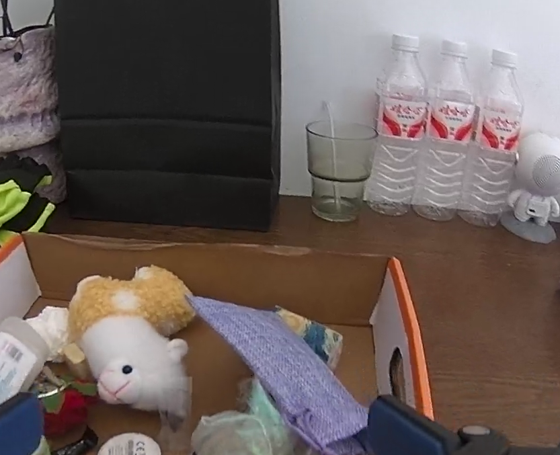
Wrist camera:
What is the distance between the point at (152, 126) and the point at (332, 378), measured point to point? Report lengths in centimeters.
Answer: I get 36.4 cm.
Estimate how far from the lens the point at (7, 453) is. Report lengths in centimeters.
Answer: 9.0 cm from the camera.
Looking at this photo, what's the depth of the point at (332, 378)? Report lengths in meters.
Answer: Roughly 0.293 m.
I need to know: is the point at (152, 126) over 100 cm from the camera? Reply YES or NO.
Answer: NO.
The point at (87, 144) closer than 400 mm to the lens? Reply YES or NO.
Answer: NO.
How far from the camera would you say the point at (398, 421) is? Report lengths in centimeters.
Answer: About 11.1 cm from the camera.
